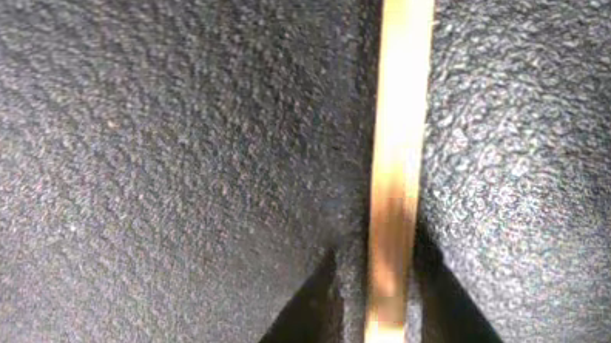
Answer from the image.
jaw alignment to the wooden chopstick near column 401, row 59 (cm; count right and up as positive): 0.4, 4.7
